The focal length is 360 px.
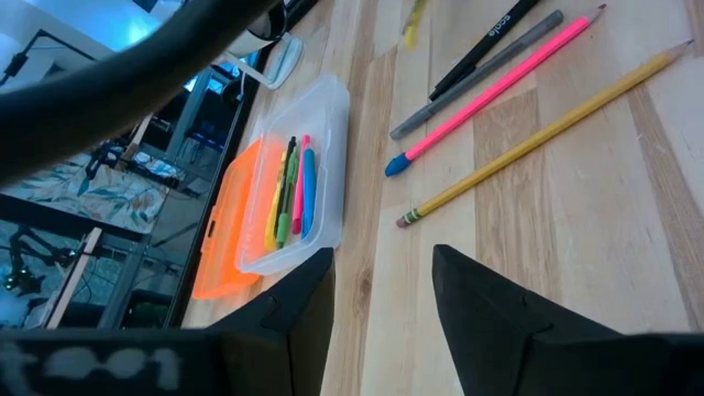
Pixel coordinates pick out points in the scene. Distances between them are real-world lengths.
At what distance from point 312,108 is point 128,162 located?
3.60 metres

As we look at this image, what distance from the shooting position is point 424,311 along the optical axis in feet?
0.75

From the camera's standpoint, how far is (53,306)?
2.40 metres

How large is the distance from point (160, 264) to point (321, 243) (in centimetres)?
325.8

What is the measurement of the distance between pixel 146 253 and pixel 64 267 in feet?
2.15

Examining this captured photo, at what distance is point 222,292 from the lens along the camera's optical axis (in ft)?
1.46

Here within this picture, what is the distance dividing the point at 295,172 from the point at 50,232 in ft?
12.42

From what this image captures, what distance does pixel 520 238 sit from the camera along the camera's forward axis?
201mm

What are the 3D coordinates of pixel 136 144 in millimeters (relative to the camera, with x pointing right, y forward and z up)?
(-2060, 3346, 542)

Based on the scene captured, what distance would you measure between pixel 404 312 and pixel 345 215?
0.393 ft

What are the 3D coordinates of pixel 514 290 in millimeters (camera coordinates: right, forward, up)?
(33, 74, -19)

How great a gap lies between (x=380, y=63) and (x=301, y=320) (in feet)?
1.26

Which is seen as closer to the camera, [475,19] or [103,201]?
[475,19]

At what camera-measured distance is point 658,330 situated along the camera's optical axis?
0.14 metres

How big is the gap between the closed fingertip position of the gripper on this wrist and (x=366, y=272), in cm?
17.8

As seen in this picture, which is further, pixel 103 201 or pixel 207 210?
pixel 103 201

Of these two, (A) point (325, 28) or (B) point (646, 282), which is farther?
(A) point (325, 28)

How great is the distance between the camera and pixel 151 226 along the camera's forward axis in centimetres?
367.3

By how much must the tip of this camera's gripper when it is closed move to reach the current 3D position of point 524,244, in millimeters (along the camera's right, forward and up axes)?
(84, 88, -5)

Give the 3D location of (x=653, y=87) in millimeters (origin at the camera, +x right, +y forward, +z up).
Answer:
(153, 180, 59)

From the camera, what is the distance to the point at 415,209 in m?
0.26

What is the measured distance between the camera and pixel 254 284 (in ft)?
1.36

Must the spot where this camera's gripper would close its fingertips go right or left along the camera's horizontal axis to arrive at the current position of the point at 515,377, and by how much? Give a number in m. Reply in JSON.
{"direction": "right", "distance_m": 0.018}

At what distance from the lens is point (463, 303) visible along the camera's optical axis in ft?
0.27

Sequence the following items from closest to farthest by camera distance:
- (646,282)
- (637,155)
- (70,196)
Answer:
1. (646,282)
2. (637,155)
3. (70,196)

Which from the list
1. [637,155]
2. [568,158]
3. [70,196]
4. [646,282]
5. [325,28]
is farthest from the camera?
[70,196]

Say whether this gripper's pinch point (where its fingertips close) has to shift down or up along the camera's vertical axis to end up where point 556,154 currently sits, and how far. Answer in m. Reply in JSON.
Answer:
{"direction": "up", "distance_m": 0.046}
